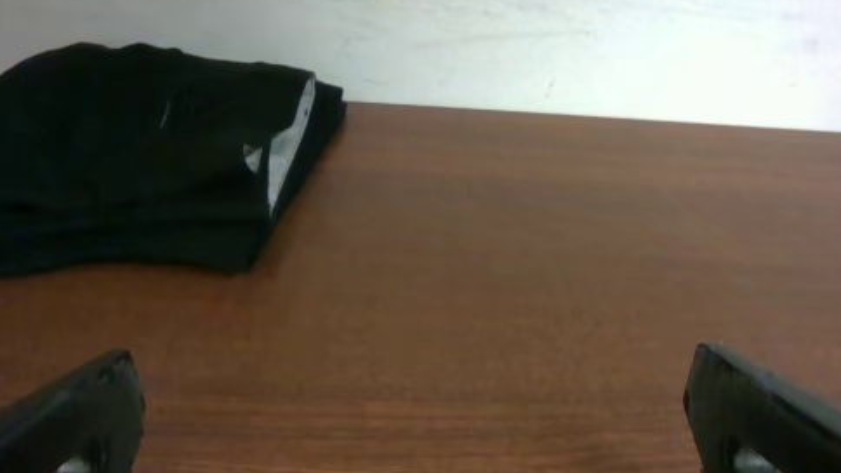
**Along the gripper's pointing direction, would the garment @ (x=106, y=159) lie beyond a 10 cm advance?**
Yes

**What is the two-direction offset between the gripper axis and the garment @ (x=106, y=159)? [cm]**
It's 22.3 cm to the left and 9.1 cm down in the gripper's frame.

